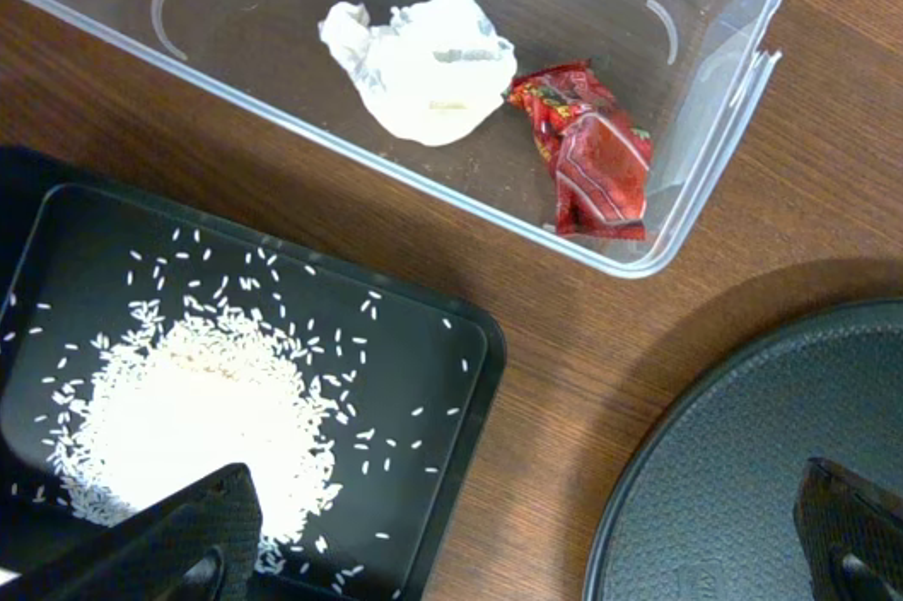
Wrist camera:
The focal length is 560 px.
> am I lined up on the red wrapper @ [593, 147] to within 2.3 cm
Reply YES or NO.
NO
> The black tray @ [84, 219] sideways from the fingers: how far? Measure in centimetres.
24 cm to the left
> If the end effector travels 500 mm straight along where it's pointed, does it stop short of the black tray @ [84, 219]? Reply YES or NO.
NO
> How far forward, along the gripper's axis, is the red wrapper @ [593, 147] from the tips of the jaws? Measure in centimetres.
Around 19 cm
